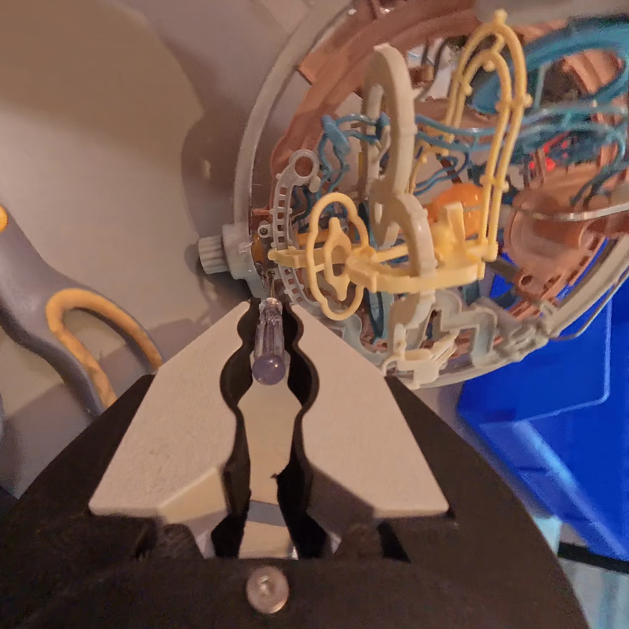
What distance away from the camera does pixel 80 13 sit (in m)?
0.192

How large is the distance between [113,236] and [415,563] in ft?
0.599

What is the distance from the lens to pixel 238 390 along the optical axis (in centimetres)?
9.9

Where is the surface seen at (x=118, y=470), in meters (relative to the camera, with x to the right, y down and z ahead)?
(-0.038, 0.030, 0.063)

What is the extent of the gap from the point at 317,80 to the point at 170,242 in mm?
104

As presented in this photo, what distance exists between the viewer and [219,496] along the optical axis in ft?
0.213

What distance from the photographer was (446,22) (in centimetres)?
16.4

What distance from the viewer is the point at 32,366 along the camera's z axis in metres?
0.137

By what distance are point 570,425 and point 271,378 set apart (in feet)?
1.499

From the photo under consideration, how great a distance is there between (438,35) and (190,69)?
149mm

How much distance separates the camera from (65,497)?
0.187 ft

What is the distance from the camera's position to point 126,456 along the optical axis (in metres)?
0.066

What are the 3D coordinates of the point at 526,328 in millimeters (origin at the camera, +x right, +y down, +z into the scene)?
(102, 9, 192)

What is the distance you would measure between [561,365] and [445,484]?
25.2 centimetres

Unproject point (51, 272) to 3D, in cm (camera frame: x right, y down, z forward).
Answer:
(-10.9, -1.6, 13.8)

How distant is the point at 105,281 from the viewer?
16.4 centimetres

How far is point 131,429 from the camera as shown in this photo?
0.072 metres

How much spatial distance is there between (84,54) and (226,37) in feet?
0.342
